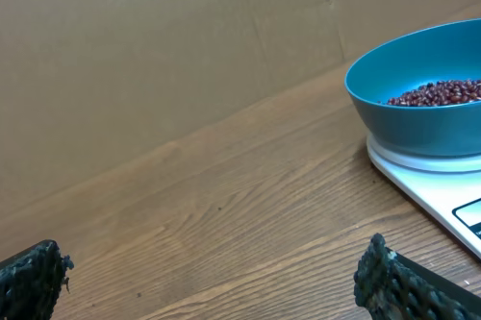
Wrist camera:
Per the wrist feed, pointing the jaws at the round blue bowl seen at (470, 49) needs a move up.
In the photo, the round blue bowl is found to the right of the gripper.
